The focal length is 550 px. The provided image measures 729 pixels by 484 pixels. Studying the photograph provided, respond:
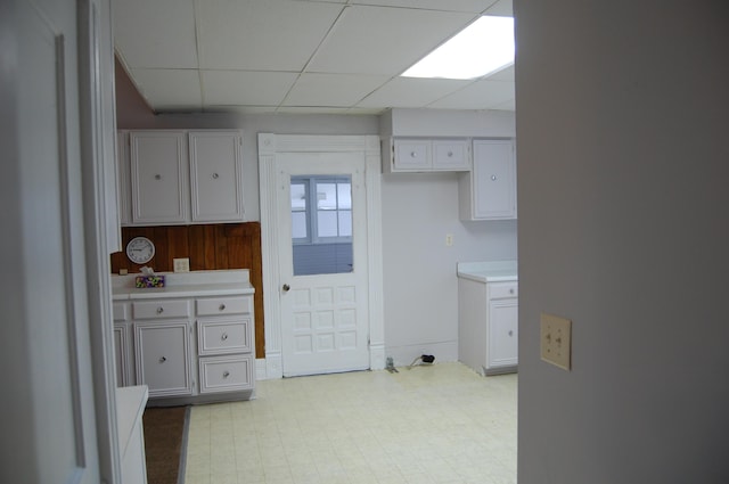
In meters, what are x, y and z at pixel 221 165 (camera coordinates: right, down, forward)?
(-1.19, -0.63, 4.53)

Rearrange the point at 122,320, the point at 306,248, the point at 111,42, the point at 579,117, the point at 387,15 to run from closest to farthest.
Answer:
1. the point at 579,117
2. the point at 111,42
3. the point at 387,15
4. the point at 122,320
5. the point at 306,248

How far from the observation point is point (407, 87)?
13.1ft

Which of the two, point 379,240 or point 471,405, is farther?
point 379,240

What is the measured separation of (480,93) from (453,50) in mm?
1188

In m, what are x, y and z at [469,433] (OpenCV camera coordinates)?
(0.71, 1.30, 3.70)

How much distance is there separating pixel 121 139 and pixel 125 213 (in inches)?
23.2

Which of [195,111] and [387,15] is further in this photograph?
[195,111]

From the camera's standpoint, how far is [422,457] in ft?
11.0

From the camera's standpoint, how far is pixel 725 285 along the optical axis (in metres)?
0.86

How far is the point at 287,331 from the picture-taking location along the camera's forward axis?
5051 millimetres

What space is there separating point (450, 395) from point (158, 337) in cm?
236

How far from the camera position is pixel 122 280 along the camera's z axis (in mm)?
4617

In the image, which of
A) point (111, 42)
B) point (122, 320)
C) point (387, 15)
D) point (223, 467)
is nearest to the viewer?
point (111, 42)

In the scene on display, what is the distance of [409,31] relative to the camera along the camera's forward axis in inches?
109

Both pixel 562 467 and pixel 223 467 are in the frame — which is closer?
pixel 562 467

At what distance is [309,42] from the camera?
113 inches

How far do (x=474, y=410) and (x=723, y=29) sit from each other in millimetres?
3657

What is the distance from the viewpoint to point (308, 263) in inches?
201

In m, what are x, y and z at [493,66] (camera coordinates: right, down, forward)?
(0.83, -1.12, 3.49)

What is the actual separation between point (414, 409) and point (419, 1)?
296 centimetres

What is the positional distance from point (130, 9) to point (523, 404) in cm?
223

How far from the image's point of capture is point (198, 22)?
8.37 ft
